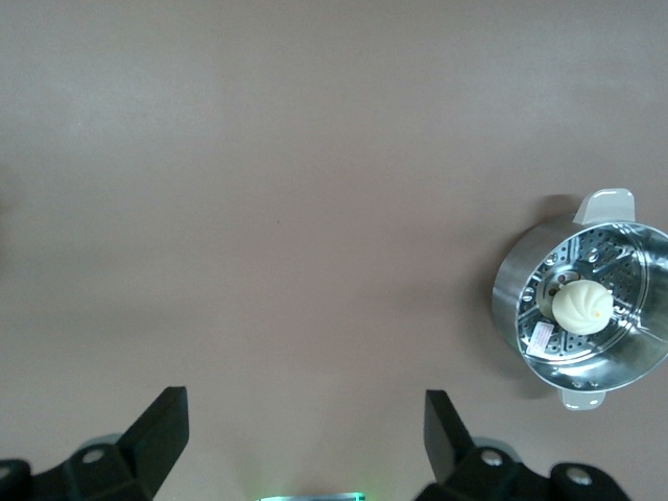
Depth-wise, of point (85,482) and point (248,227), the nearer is point (85,482).
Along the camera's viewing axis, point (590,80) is 522mm out.
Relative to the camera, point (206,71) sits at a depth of 496mm.
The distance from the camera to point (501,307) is 564mm.
